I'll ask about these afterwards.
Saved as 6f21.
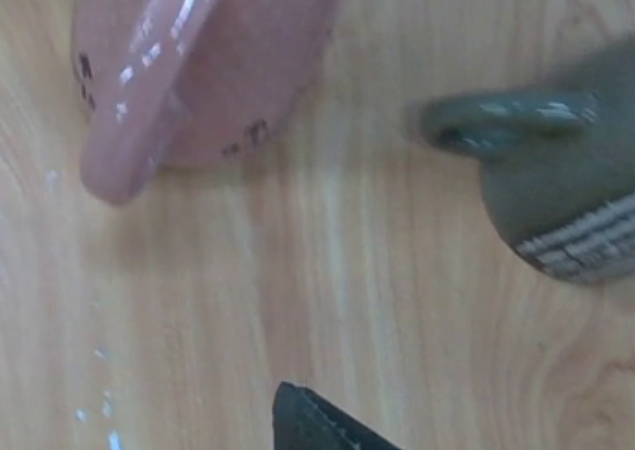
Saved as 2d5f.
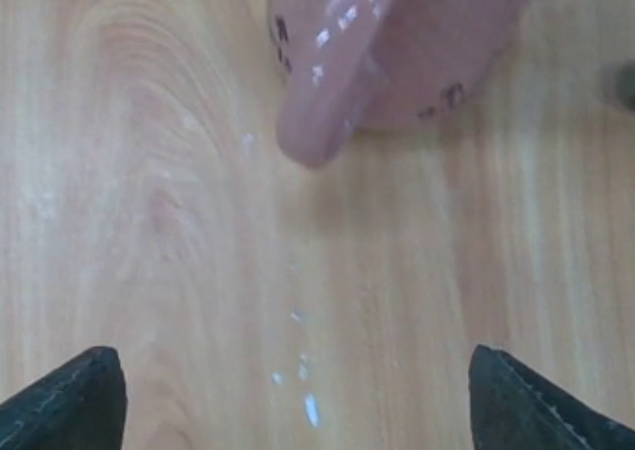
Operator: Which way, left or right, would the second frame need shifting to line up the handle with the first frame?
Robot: left
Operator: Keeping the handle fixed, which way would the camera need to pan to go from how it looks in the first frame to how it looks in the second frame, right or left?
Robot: left
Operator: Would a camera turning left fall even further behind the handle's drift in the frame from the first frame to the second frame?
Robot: yes
